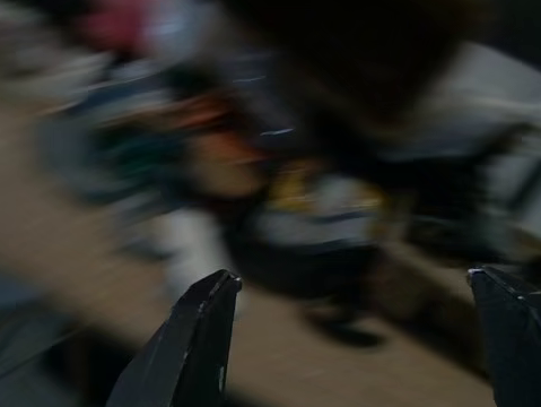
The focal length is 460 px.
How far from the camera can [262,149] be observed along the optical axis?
0.427 metres

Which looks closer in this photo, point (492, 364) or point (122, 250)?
point (492, 364)

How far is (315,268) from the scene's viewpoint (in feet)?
1.116

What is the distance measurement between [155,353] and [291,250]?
0.893 feet

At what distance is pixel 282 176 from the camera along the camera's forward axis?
401mm

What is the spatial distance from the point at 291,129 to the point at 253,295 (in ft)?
0.572

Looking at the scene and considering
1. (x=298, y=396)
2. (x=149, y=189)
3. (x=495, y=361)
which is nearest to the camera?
(x=495, y=361)

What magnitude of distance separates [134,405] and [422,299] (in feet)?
1.035

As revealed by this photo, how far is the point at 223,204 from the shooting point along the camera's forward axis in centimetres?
36.0

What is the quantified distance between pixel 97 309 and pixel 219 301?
174 millimetres

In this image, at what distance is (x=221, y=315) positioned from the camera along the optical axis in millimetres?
96

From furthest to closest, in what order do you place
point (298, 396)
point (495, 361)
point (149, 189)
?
point (149, 189) → point (298, 396) → point (495, 361)

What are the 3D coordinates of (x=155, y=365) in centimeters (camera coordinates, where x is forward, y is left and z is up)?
(7.3, 1.8, -2.6)

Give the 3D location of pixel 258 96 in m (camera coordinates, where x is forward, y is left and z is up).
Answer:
(0.408, 0.010, 0.093)

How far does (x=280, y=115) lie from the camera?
411 millimetres

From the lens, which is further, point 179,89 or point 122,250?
point 179,89

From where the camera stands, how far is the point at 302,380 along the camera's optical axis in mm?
259

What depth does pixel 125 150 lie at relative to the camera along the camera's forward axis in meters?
0.357

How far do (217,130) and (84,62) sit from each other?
0.447 ft

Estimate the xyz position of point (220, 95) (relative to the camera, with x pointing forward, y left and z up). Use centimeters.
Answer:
(42.8, 4.4, 9.8)

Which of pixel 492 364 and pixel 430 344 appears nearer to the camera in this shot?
pixel 492 364

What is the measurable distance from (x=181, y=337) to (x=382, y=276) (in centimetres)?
28.9

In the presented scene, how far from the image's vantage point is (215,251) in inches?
12.25
